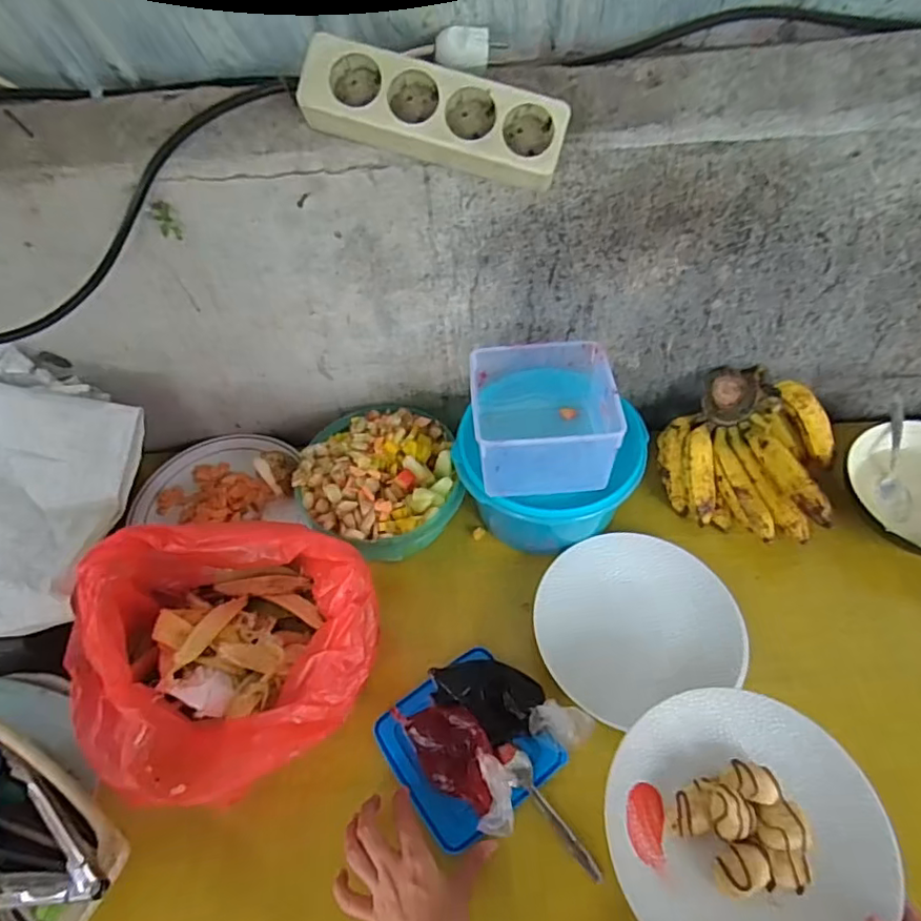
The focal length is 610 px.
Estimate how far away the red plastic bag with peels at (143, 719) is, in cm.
56.2
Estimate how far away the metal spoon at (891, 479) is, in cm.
72.4
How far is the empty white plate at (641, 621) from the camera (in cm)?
63.4
